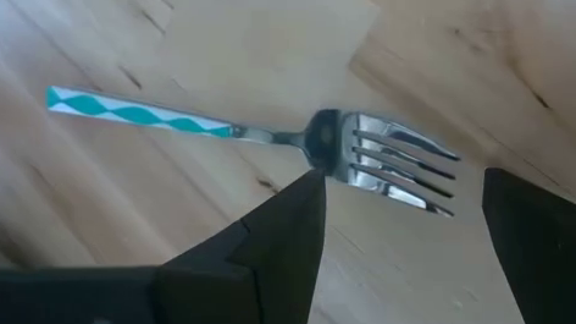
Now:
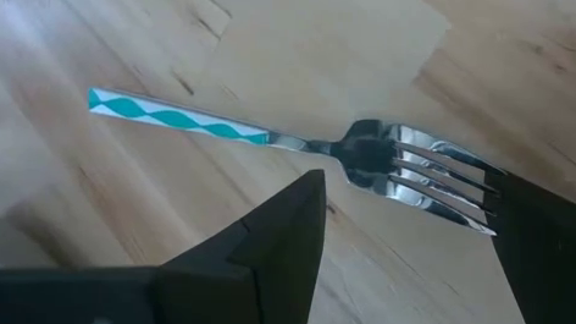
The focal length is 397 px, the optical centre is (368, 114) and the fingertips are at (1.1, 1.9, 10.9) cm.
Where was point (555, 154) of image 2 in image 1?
[478, 130]
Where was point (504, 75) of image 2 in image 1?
[429, 57]
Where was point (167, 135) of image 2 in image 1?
[124, 131]
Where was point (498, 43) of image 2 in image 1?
[422, 27]
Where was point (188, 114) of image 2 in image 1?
[151, 109]
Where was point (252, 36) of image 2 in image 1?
[196, 28]
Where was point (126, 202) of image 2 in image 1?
[85, 202]
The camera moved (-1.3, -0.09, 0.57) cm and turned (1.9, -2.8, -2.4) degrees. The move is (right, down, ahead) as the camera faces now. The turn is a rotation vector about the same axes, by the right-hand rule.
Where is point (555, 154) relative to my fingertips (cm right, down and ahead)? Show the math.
Same point in image 1: (478, 130)
Lens distortion: small
Without the rotation = (478, 130) rotated by (-1.9, 2.8, 2.4) degrees = (498, 149)
Shift in x = 498 - 555 = -57 px
Pixels from centre = 498 - 368 = 130 px
Depth = (focal length * move right - pixels from centre * move ahead) / shift = (397 * (-1.3) - 130 * 0.57) / (-57) = (-516.1 - 74.1) / (-57) = -590.2 / (-57) = 10.4 cm
Right of the camera = (x - centre x) * depth / focal length = (555 - 368) * 10.4 / 397 = 4.9 cm
Down from the camera = (y - centre y) * depth / focal length = (154 - 114) * 10.4 / 397 = 1.0 cm
From the fingertips = (right, down, depth) - fingertips = (4.9, 1.0, 10.4) - (1.1, 1.9, 10.9) = (3.8, -0.9, -0.5) cm
If I closed now, would that point be between the fingertips? maybe
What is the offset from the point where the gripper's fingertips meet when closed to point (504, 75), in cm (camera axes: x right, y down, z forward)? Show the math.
Same point in image 1: (429, 57)
Lens distortion: small
Without the rotation = (429, 57) rotated by (-1.9, 2.8, 2.4) degrees = (451, 73)
Shift in x = 451 - 504 = -53 px
Pixels from centre = 451 - 368 = 83 px
Depth = (focal length * move right - pixels from centre * move ahead) / shift = (397 * (-1.3) - 83 * 0.57) / (-53) = (-516.1 - 47.31) / (-53) = -563.41 / (-53) = 10.6 cm
Right of the camera = (x - centre x) * depth / focal length = (504 - 368) * 10.6 / 397 = 3.6 cm
Down from the camera = (y - centre y) * depth / focal length = (75 - 114) * 10.6 / 397 = -1.0 cm
From the fingertips = (right, down, depth) - fingertips = (3.6, -1.0, 10.6) - (1.1, 1.9, 10.9) = (2.5, -2.9, -0.3) cm
If I closed now, would that point be between the fingertips? no
